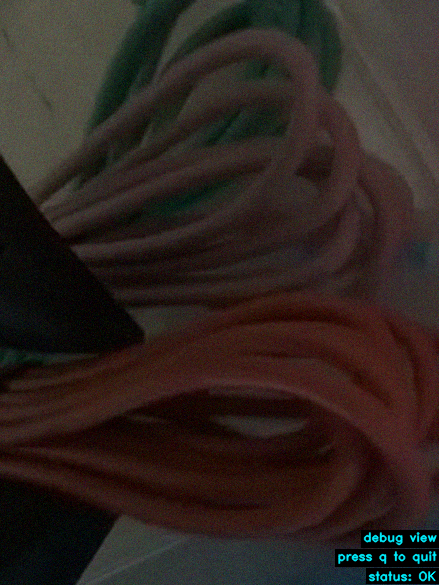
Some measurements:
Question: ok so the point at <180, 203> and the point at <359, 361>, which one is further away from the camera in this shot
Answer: the point at <180, 203>

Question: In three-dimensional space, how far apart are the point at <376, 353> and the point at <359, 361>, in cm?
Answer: 0.3 cm

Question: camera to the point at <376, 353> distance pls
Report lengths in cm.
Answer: 7.9 cm

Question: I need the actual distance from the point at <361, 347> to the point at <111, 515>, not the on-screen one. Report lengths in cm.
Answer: 4.2 cm

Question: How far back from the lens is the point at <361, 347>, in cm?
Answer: 7.9 cm

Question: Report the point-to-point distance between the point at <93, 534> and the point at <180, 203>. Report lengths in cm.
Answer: 5.4 cm

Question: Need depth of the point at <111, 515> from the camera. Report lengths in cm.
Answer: 8.7 cm

